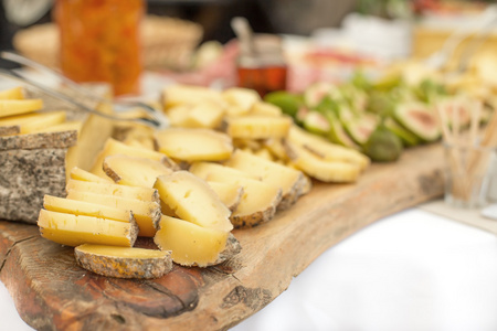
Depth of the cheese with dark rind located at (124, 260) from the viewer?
Its depth is about 51.1 cm.
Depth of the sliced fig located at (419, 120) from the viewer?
Its depth is about 82.2 cm.
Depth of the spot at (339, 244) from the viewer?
Its depth is about 63.0 cm.
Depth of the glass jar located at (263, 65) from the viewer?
Its depth is about 91.2 cm.
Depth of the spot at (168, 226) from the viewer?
Its depth is about 54.2 cm.
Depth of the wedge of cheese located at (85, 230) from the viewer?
Its depth is about 52.0 cm.
